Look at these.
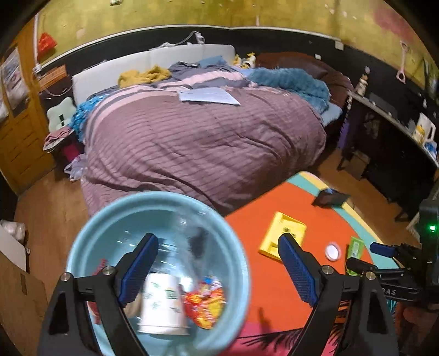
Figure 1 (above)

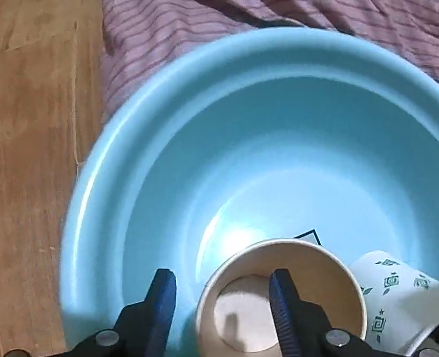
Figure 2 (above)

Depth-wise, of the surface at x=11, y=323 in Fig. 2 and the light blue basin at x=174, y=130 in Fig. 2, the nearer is the light blue basin at x=174, y=130 in Fig. 2.
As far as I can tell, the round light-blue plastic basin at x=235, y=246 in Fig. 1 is 20.2 centimetres from the camera.
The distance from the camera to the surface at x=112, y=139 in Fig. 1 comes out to 43.2 centimetres.
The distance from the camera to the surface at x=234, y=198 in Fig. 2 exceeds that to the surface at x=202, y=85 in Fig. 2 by 6.0 centimetres.
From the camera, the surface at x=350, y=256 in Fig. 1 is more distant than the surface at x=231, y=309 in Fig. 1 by 9.0 centimetres.
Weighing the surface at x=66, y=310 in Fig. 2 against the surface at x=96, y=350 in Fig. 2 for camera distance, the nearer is the surface at x=96, y=350 in Fig. 2.
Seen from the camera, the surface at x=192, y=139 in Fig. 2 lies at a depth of 17.7 centimetres.
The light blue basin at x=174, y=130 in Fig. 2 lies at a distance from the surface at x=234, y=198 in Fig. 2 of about 8.3 centimetres.
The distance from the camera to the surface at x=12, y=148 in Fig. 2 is 76.5 centimetres.
